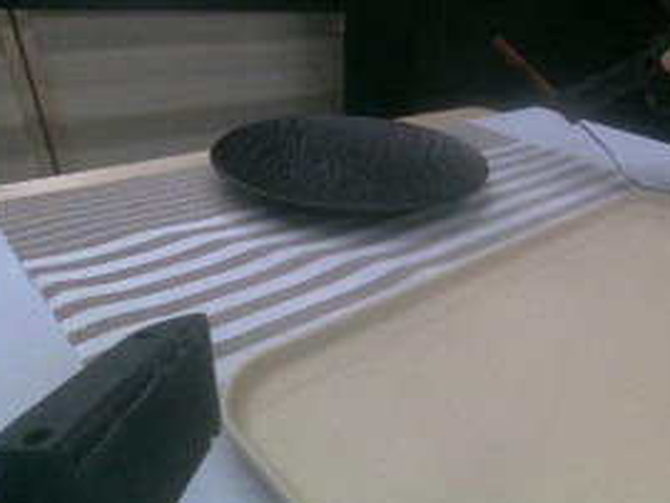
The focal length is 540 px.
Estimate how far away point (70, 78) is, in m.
1.267
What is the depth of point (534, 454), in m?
0.205
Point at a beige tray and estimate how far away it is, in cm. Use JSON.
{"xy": [484, 439], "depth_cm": 21.0}
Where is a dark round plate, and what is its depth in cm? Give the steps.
Position in the image: (337, 163)
Edges: (210, 152), (486, 173)
Apparent size = √((486 − 210)² + (173 − 152)²) = 277 px
Real size ≈ 20.3 cm
Depth = focal length × real size ÷ apparent size = 540 × 20.3 ÷ 277 = 39.6 cm
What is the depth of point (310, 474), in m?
0.188
